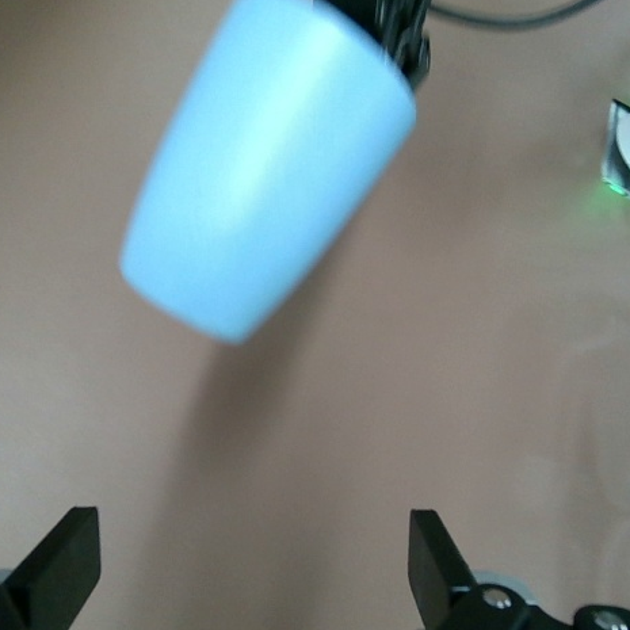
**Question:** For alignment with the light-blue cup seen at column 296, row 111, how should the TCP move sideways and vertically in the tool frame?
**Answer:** Right: 1.2 centimetres; up: 13.8 centimetres.

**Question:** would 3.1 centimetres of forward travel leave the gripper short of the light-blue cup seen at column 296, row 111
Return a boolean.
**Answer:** True

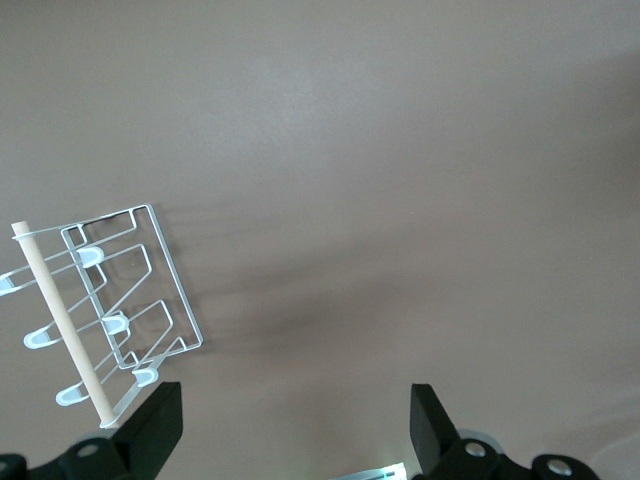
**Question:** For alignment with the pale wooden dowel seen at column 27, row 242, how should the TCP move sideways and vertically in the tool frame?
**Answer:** Left: 28.5 centimetres; up: 4.5 centimetres.

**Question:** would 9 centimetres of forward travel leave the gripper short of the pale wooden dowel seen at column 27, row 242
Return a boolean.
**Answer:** True

